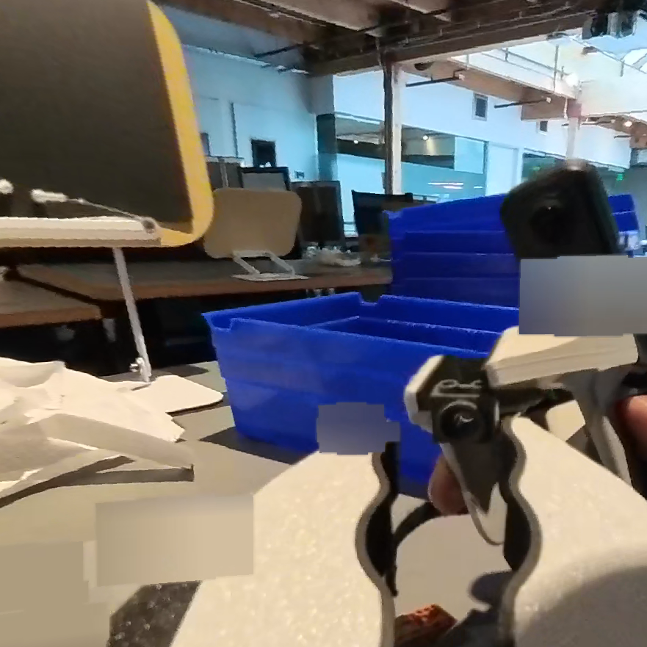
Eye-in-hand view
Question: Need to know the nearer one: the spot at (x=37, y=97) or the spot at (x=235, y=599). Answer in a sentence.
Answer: The spot at (x=37, y=97) and the spot at (x=235, y=599) differ in depth, and the closer of them is the spot at (x=235, y=599).

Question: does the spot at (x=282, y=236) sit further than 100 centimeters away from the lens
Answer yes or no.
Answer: yes

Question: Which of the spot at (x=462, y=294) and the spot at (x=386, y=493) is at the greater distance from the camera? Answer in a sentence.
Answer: Given the spot at (x=462, y=294) and the spot at (x=386, y=493), the farther one from the lens is the spot at (x=462, y=294).

